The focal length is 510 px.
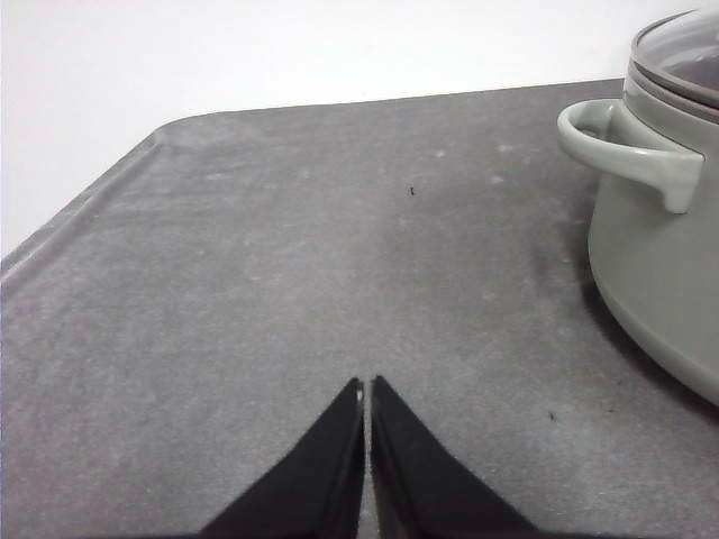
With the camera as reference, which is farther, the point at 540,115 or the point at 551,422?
the point at 540,115

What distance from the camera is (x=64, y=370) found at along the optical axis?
32.0 cm

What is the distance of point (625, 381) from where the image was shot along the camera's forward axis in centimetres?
26.6

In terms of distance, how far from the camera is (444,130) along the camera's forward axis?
1.971ft

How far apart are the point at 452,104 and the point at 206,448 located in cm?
55.2

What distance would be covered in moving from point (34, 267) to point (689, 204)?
1.522ft

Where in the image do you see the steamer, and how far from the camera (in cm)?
(652,215), 21.9 cm

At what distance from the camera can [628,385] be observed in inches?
10.38

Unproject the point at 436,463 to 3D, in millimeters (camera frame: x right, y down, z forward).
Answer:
(11, 33, 86)

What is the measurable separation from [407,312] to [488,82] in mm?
496

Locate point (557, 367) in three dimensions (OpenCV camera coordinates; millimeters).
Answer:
(100, 54, 278)

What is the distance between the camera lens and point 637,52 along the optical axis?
0.795ft

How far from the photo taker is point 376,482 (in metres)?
0.109

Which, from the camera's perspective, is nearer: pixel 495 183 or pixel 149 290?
pixel 149 290

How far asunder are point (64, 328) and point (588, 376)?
0.338 m

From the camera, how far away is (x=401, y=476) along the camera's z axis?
8.3 cm

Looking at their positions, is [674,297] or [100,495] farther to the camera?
[100,495]

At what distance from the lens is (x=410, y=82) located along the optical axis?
2.355 ft
